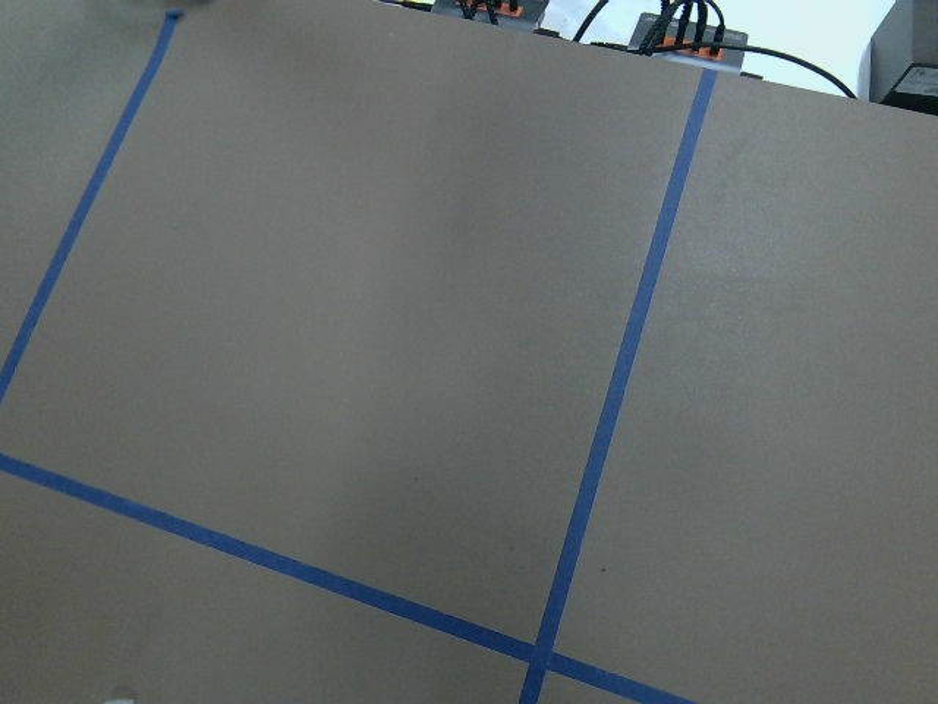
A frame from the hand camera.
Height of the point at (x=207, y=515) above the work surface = 0.0 cm
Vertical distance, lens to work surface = 42.1 cm
